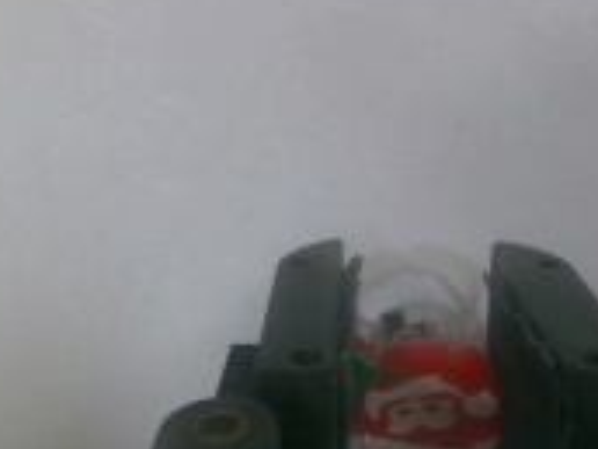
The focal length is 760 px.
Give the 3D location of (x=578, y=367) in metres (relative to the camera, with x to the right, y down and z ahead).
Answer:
(0.025, 0.013, 0.065)

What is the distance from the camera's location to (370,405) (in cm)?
7.8

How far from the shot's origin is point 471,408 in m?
0.079

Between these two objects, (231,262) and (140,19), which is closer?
(231,262)

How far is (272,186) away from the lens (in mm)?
130

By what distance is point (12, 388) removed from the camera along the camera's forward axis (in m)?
0.117

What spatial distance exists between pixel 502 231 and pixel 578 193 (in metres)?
0.015

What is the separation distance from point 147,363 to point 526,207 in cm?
6.6

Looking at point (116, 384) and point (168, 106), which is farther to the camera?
point (168, 106)

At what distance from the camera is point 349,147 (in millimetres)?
132

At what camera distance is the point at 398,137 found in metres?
0.133

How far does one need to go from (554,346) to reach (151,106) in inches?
3.68

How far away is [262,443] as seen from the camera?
0.207 feet

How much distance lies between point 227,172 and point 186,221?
11mm

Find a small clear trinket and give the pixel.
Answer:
(418, 402)

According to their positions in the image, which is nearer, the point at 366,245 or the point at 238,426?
the point at 238,426

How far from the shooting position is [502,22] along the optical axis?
14.3 centimetres

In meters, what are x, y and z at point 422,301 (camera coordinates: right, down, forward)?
(0.016, 0.010, 0.096)
